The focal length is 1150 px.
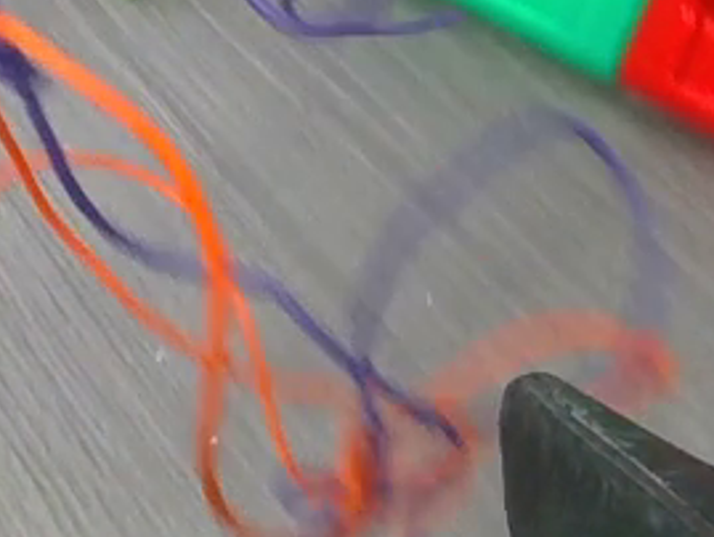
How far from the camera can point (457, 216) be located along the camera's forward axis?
36.7 cm

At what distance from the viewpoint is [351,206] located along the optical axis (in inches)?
14.73

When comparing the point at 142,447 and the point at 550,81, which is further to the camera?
the point at 550,81

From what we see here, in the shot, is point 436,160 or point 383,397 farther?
point 436,160

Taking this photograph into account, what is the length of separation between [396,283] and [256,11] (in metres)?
0.12

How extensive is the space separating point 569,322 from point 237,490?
0.358ft

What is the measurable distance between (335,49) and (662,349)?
0.15m

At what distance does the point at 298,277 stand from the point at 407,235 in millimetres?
37

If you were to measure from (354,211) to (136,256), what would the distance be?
0.241 ft

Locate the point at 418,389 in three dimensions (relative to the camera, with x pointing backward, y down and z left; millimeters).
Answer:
(-345, 36, -17)

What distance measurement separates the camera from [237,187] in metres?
0.38

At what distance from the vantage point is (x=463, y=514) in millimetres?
327

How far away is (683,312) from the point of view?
34.4cm

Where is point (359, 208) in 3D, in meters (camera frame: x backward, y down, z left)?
(-0.373, -0.019, 0.000)

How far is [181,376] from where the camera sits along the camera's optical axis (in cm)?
35.6

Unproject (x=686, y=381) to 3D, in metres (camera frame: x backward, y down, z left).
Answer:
(-0.335, 0.031, -0.090)

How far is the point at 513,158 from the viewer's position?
37.3cm

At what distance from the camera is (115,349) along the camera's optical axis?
36.3 centimetres

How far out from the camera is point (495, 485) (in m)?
0.33

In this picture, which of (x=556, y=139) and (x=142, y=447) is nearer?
(x=142, y=447)

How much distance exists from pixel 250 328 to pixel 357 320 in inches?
1.29
